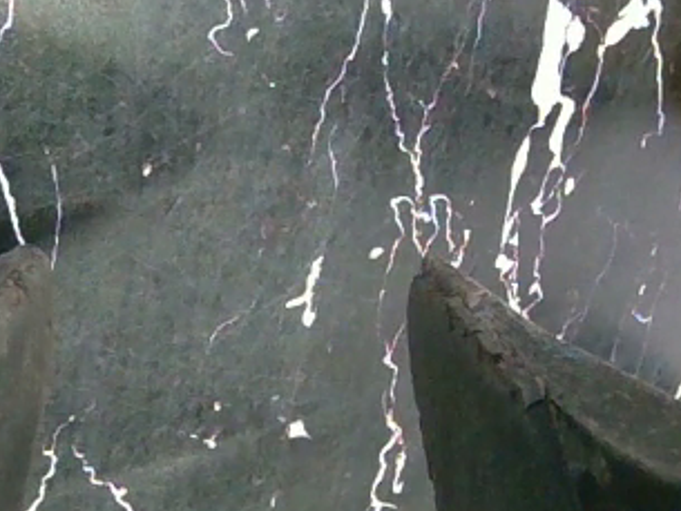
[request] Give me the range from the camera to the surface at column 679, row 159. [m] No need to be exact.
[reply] It's 0.30 m away.
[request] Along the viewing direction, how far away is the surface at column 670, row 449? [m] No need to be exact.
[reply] 0.08 m, roughly.
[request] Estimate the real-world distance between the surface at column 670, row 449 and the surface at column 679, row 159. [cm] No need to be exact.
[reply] Looks like 24 cm.
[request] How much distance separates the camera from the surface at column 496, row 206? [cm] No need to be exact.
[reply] Looks like 24 cm.
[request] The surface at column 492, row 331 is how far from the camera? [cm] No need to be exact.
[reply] Its depth is about 11 cm.
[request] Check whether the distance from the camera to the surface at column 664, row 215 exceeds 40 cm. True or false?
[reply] false
